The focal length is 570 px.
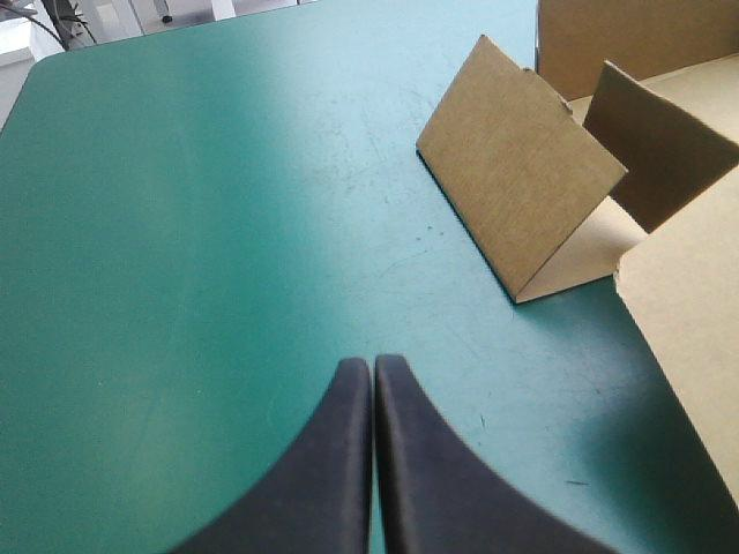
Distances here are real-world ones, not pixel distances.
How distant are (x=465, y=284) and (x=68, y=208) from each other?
332 millimetres

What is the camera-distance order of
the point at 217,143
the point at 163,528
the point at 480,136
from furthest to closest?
the point at 217,143, the point at 480,136, the point at 163,528

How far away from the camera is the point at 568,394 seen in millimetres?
305

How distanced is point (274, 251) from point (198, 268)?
0.180 feet

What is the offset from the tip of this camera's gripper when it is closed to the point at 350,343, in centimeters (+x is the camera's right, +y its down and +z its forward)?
(-1.1, 2.6, 22.5)

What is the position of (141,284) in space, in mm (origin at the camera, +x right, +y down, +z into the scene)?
(-157, 25, 403)

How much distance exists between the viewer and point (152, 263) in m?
0.416

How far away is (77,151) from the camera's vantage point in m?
0.530

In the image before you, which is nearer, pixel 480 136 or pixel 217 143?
pixel 480 136

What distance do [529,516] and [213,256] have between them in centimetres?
37.3

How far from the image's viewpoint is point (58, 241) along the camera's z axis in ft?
1.466

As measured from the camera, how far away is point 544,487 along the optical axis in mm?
274

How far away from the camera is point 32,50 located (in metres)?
1.224

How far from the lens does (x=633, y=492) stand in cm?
26.8

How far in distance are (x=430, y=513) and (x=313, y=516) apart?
13mm

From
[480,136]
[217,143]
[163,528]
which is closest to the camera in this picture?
[163,528]

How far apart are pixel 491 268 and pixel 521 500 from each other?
31.2 centimetres

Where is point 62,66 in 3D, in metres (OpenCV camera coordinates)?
(-0.344, -0.208, 0.658)

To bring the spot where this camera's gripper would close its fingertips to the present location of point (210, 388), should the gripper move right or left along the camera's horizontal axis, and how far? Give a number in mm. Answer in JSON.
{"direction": "left", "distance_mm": 92}

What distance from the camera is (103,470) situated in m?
0.310

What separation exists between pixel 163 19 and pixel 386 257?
2.800m

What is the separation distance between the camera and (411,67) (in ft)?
1.844

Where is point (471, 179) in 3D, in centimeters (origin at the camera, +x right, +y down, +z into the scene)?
(7.5, -4.9, 40.2)

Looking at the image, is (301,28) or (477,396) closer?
(477,396)

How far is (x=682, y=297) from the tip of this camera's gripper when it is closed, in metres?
0.175

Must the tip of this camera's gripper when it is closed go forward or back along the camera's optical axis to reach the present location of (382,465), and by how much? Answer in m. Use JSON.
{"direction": "back", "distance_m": 0.027}

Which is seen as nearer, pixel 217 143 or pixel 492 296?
pixel 492 296
